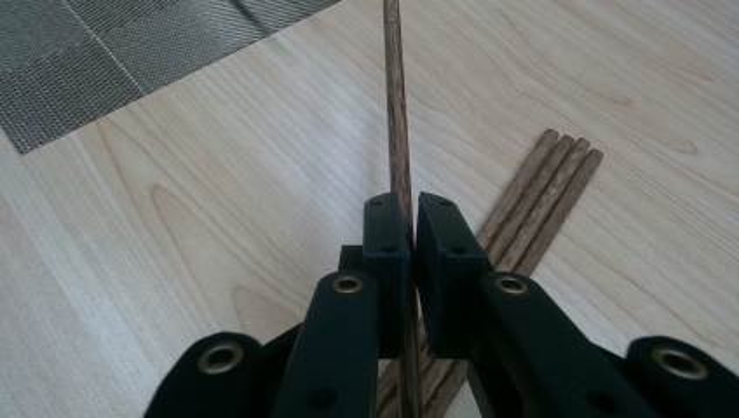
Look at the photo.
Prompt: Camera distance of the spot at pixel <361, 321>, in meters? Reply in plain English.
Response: The distance between the lens and the spot at pixel <361, 321> is 0.063 m.

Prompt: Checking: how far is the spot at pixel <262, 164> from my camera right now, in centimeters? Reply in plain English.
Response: Measured from the camera, the spot at pixel <262, 164> is 17.2 cm away.

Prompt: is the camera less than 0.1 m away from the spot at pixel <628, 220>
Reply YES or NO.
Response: NO.

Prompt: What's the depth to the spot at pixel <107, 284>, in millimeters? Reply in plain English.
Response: The estimated depth of the spot at pixel <107, 284> from the camera is 141 mm.

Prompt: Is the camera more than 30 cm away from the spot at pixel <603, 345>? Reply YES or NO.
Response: NO.

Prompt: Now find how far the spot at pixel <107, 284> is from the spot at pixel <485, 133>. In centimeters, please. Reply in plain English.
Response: In the real scene, the spot at pixel <485, 133> and the spot at pixel <107, 284> are separated by 17.9 cm, point to point.

